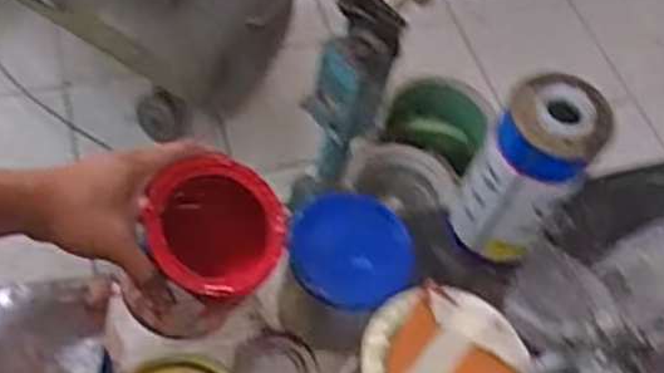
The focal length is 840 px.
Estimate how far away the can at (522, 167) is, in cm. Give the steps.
Endpoints: (583, 80), (469, 252)
True size: about 18.0 cm
Size in the image = sqrt((583 - 469)^2 + (252 - 80)^2) = 206 px
Distance from the camera = focal length * true size / size in the image = 840 * 18.0 / 206 = 73.4 cm
